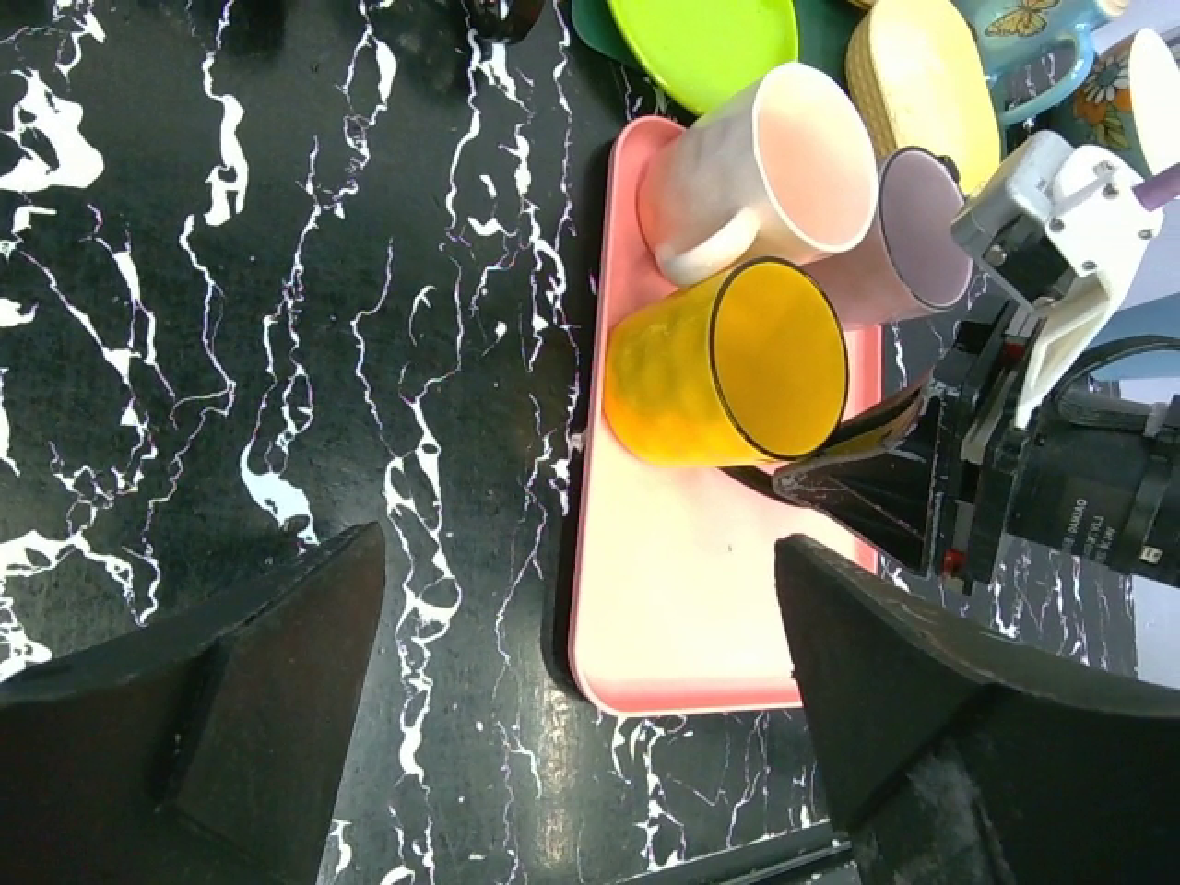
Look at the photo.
With respect to the pink tray near (673, 625), what is the relative position of the yellow mug near (747, 386) along the camera's left/right, up/down and forward/back axes? (Unit: centimetres) Positive means left and up and forward. Return JSON.
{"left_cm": -3.5, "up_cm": 12.2, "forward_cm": -1.3}
Along the camera's depth axis, is the yellow mug near (747, 386) farther or closer than the green mug near (1125, 109)? Return JSON.
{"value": "closer"}
Against the green mug near (1125, 109), is the yellow mug near (747, 386) positioned right or left in this shot? Return JSON.
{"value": "left"}
Image-space vertical direction needed to move the green mug near (1125, 109) onto the pink tray near (673, 625): up or down? Return JSON.
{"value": "down"}
Is the yellow mug near (747, 386) narrower than a width of 3.6 cm? Return JSON.
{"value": false}
